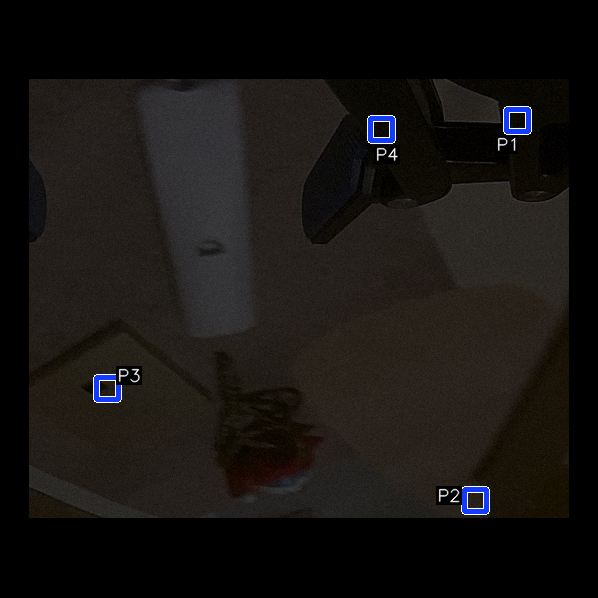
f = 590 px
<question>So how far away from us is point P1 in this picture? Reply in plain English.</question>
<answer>74 mm or so.</answer>
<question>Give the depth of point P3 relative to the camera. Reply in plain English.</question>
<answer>Maybe 334 mm.</answer>
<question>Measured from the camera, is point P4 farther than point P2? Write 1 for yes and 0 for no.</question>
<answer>0</answer>
